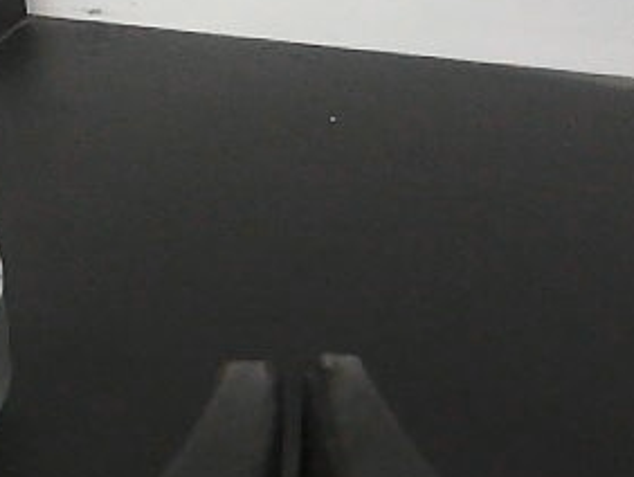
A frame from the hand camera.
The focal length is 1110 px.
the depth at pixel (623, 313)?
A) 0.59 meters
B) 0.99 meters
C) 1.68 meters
A) 0.59 meters
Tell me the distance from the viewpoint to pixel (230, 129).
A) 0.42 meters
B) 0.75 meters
B) 0.75 meters
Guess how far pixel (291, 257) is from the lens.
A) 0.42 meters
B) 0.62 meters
B) 0.62 meters
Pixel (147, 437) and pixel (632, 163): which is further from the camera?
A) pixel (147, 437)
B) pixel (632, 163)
B) pixel (632, 163)
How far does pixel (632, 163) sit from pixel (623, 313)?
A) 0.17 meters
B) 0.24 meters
A) 0.17 meters
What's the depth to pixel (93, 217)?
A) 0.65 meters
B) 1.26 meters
A) 0.65 meters
